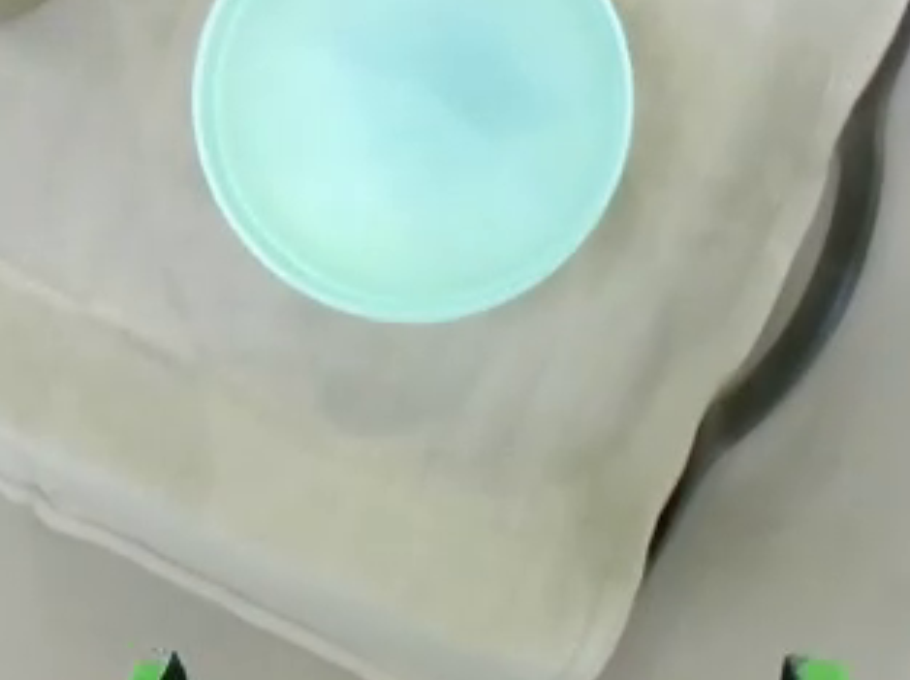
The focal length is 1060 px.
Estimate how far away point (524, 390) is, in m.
0.323
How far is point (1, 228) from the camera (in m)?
0.341
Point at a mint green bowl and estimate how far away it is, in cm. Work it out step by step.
Location: (411, 71)
Edges: (193, 100), (632, 100)
Span in the image = 632 - 193 = 439 px
Real span ≈ 11.5 cm
Distance = focal length × real span / span in the image = 1060 × 11.5 / 439 = 27.8 cm
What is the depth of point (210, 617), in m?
0.372
